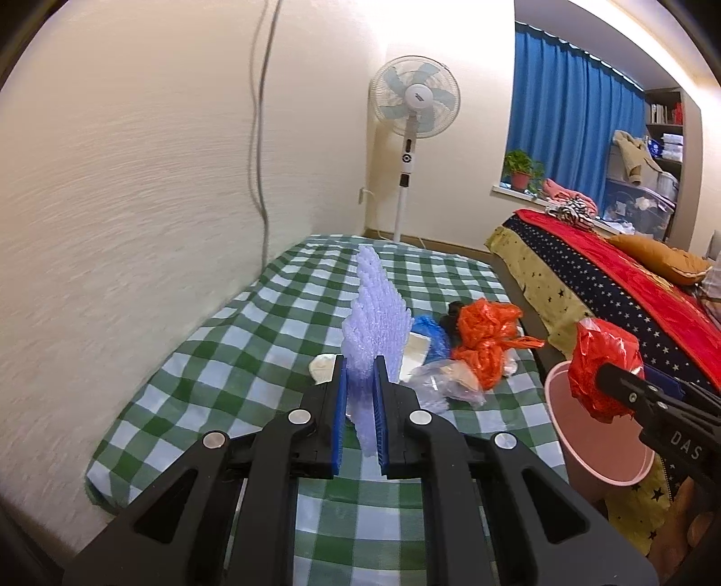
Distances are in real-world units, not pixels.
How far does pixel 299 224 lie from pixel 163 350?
458mm

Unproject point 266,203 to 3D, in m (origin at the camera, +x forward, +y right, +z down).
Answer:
(0.464, -0.169, -0.165)

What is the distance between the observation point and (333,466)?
2.51 inches

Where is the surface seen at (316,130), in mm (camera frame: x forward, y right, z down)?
(596, -109, -405)

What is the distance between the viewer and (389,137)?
1.451 meters

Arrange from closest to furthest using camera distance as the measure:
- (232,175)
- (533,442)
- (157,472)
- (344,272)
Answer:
1. (157,472)
2. (533,442)
3. (232,175)
4. (344,272)

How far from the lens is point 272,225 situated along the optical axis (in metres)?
0.508

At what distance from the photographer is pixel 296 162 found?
53.9 cm

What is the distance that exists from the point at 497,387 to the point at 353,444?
0.642 ft

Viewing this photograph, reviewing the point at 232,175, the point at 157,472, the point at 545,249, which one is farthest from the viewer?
the point at 545,249

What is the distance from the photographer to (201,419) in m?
0.213

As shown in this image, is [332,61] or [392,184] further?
[392,184]

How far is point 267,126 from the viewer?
1.270 feet

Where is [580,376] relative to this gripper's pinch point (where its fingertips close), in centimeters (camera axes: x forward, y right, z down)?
(0.3, 14.4, 1.9)

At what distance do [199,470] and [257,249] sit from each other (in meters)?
0.461

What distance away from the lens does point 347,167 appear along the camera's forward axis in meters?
0.982

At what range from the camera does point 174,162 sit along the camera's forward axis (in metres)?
0.227

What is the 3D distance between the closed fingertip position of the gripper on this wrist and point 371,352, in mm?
9

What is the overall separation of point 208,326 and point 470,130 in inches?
65.16

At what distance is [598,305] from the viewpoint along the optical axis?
0.448 metres

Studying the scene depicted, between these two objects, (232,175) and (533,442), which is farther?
(232,175)

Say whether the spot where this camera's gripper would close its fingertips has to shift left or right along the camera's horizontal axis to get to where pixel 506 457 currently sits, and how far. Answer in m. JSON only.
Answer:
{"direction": "right", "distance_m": 0.039}

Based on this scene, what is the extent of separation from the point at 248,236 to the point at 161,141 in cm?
24.3

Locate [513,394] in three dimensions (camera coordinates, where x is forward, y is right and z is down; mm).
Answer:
(292, 191, 124)

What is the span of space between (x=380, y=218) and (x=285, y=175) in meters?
1.237

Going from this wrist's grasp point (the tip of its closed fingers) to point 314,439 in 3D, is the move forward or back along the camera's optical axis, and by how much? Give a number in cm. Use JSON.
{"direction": "back", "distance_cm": 5.9}

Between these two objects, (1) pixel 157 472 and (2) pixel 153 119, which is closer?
(1) pixel 157 472
